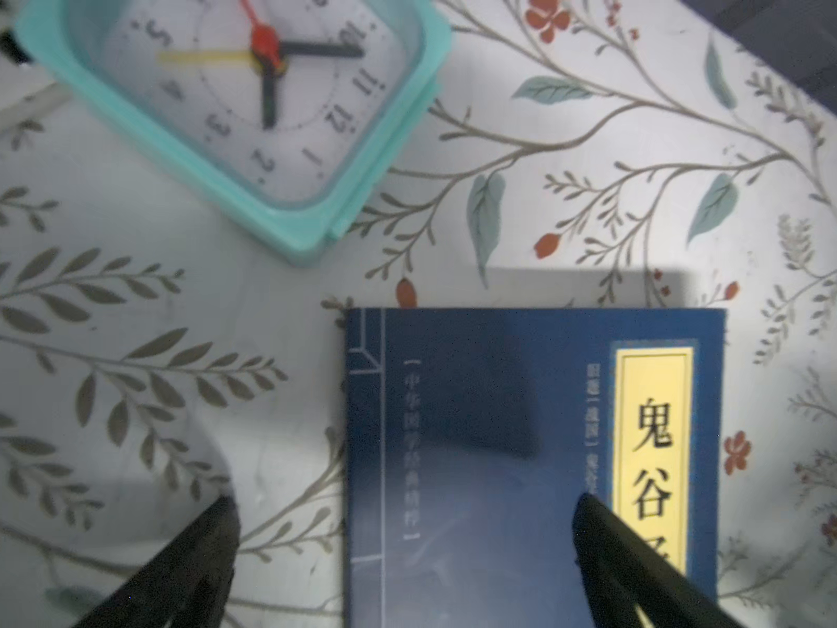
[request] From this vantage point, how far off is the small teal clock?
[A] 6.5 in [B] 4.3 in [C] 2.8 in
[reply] [C] 2.8 in
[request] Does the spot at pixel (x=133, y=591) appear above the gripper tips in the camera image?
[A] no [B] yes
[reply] [A] no
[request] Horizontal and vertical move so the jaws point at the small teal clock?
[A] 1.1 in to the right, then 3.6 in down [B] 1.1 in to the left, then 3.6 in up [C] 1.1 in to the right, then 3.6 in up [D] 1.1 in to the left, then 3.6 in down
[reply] [B] 1.1 in to the left, then 3.6 in up
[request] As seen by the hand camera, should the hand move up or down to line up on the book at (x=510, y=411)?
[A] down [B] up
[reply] [B] up
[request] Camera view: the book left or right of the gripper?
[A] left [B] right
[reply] [B] right
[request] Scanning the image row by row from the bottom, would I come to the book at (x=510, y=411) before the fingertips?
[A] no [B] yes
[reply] [A] no
